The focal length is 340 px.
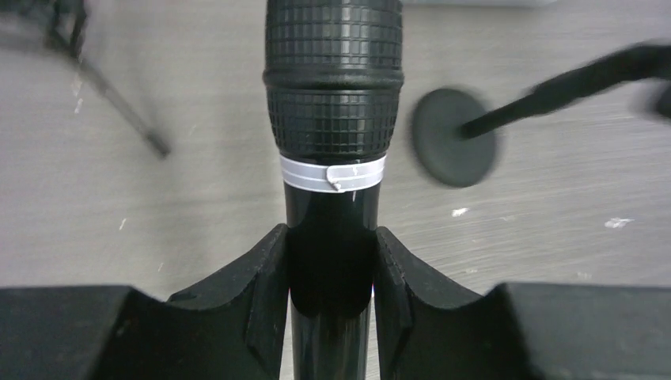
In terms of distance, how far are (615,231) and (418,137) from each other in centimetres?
29.9

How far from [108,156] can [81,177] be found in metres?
0.03

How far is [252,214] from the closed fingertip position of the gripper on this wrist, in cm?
17.0

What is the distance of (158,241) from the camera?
0.28 m

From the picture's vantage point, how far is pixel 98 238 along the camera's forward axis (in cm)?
26.8

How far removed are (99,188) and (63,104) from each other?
0.07m

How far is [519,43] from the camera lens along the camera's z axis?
418mm

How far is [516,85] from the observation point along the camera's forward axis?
1.339 ft

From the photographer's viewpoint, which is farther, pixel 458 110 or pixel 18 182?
pixel 458 110

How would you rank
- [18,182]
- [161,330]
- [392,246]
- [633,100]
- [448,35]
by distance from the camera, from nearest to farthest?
[161,330] < [392,246] < [18,182] < [448,35] < [633,100]

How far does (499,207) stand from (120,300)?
0.40 metres

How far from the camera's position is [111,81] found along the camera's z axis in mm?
285

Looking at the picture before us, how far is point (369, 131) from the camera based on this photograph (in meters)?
0.10

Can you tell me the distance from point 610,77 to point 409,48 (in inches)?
8.28

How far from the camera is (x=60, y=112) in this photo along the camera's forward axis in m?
0.27

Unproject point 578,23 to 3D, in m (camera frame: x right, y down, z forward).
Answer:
(0.326, -0.226, 0.452)

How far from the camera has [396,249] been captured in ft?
0.36

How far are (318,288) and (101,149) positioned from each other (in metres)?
0.25

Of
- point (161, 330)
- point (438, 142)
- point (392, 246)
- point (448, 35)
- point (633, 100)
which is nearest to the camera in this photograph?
point (161, 330)

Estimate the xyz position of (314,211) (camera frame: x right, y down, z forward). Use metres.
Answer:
(-0.007, 0.006, 0.113)

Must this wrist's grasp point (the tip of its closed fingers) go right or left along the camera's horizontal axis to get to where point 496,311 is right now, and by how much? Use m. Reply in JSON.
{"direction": "right", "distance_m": 0.021}

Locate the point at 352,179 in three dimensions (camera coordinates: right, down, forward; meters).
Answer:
(0.006, -0.004, 0.110)

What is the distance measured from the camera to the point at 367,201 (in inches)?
4.55

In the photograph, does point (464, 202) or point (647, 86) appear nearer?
point (464, 202)

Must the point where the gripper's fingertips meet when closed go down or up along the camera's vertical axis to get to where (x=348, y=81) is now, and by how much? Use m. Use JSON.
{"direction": "up", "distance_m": 0.048}

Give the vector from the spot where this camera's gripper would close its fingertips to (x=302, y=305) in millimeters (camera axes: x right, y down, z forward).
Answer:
(-10, 25, -21)

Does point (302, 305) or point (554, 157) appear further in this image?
point (554, 157)
